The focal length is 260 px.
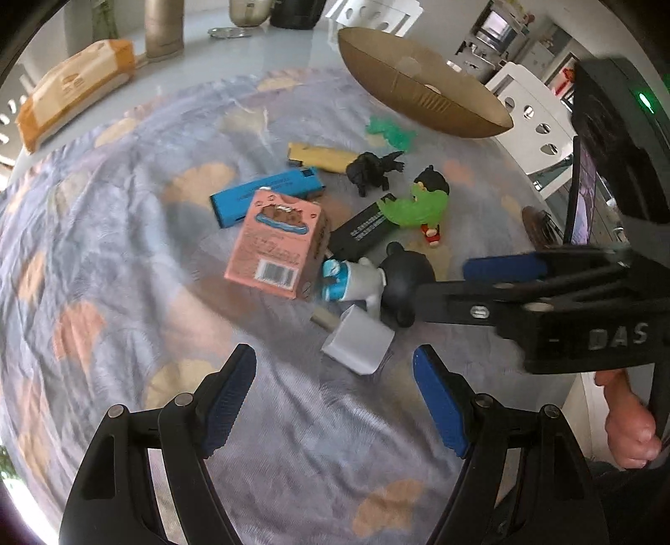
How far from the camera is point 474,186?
9.89 inches

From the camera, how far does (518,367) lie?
0.178m

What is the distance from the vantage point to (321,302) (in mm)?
155

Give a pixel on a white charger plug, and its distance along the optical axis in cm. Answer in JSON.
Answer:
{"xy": [358, 339], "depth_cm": 12.7}

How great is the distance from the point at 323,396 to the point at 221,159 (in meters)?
0.186

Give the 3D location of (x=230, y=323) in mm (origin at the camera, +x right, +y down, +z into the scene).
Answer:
(-58, 24, 136)

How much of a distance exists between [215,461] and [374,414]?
0.096 meters

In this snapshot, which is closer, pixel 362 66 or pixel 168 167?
pixel 168 167

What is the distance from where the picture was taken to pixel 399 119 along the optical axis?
26.2cm

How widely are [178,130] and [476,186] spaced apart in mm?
319

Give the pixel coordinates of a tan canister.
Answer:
(163, 29)

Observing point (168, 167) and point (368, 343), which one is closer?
point (368, 343)

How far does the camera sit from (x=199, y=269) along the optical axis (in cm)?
14.2

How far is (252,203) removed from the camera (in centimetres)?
13.7

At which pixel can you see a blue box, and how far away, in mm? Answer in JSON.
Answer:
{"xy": [237, 201], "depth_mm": 153}

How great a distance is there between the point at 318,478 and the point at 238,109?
0.307m

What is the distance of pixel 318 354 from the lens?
14.3 cm

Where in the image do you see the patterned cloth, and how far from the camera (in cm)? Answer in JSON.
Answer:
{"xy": [125, 293], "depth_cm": 12.1}

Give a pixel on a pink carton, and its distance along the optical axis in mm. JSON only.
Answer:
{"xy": [275, 243], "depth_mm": 136}

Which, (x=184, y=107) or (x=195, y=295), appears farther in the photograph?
(x=184, y=107)

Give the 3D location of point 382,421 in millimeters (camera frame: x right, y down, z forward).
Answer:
(30, 85, 137)

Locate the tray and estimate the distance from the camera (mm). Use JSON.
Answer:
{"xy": [423, 96], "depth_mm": 190}

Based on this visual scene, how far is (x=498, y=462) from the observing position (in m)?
0.043
